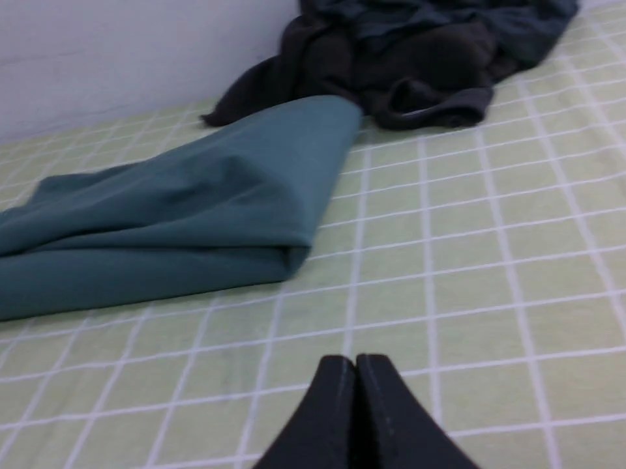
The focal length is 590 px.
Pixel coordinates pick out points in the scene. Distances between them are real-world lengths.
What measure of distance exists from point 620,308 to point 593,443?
84 millimetres

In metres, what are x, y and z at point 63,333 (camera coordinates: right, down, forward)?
(-0.169, 0.067, 0.409)

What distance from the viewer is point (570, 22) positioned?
22.60 inches

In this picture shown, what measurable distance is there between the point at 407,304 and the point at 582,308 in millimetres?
93

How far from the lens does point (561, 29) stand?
22.10 inches

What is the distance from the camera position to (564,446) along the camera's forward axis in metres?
0.243

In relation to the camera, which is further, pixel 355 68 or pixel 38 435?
pixel 355 68

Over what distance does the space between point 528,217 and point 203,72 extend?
49.1 centimetres

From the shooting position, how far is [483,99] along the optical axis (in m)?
0.505

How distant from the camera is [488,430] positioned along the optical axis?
0.850ft

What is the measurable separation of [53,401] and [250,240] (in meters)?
0.150

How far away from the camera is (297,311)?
0.362 metres

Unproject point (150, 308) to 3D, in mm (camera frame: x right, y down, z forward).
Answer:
(-110, 50, 406)

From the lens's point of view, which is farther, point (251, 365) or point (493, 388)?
point (251, 365)

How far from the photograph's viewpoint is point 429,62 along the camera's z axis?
0.541 m

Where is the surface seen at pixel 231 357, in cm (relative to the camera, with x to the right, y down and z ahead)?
(-4.7, 7.1, 34.4)

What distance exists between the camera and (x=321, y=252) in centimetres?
40.8

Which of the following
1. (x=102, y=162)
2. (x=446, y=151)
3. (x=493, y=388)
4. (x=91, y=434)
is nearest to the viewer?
(x=493, y=388)

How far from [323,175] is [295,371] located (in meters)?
0.173

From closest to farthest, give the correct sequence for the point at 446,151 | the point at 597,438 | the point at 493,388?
the point at 597,438
the point at 493,388
the point at 446,151

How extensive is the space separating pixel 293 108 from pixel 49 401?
0.304 metres

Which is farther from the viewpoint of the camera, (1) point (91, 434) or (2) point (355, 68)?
(2) point (355, 68)

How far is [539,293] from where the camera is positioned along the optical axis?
31.9 cm
